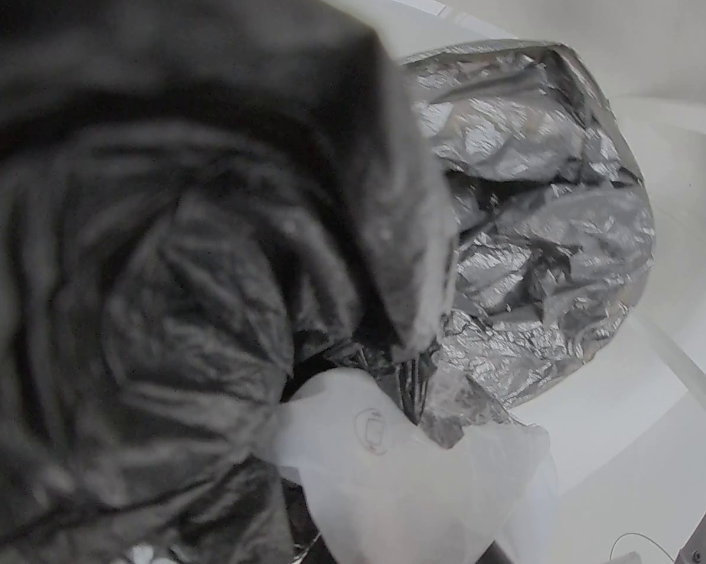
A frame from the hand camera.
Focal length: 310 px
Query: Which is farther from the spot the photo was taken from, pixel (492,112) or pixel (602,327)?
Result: Pixel (602,327)
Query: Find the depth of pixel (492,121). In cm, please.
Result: 11.7 centimetres
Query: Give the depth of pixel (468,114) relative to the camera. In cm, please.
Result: 11.6 centimetres
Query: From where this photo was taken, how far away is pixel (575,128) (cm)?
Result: 11.4 centimetres
